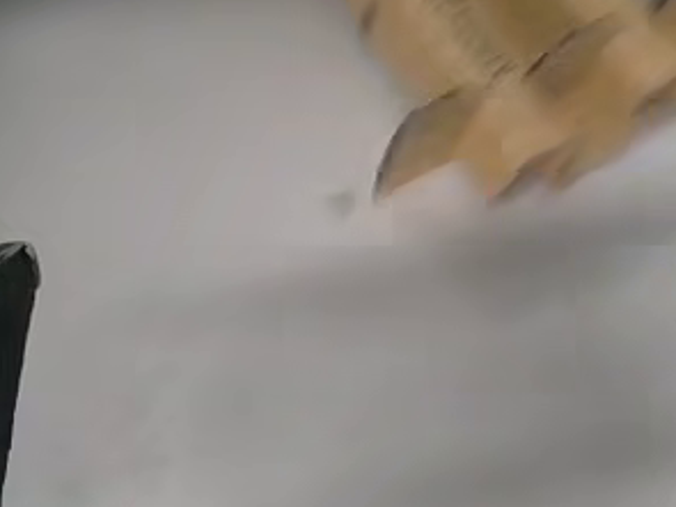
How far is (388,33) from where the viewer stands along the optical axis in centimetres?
27.1

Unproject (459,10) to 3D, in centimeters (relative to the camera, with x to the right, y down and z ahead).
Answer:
(3.4, -6.9, 25.4)

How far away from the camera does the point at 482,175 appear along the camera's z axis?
0.253 metres

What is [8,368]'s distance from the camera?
0.299 feet

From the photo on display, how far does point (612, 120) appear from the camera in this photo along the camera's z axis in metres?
0.254

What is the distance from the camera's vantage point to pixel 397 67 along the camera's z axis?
0.275 m

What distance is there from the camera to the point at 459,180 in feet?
0.897

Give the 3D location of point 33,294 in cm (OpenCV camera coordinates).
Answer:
(-3.5, 0.5, 10.1)

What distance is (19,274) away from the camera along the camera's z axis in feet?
0.312

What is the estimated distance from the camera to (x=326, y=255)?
10.23 inches

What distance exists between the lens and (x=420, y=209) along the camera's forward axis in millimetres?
268
